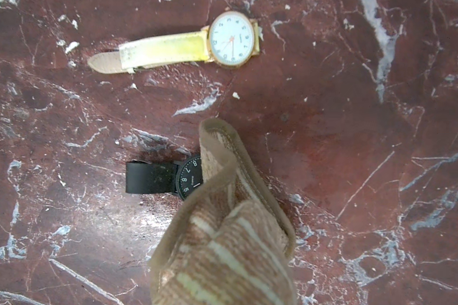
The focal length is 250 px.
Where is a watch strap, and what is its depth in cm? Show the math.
Position in the image: (149, 178)
Edge pixels: (126, 177), (174, 179)
Size in the image = sqrt((174 - 126)^2 + (179 - 177)^2) = 48 px
Actual size: about 3.4 cm
Distance from the camera = focal length * actual size / size in the image = 250 * 3.4 / 48 = 17.7 cm
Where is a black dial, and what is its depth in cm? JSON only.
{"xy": [188, 178], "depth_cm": 18.9}
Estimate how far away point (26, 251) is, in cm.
23.2
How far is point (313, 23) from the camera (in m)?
0.168
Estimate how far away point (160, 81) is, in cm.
18.5
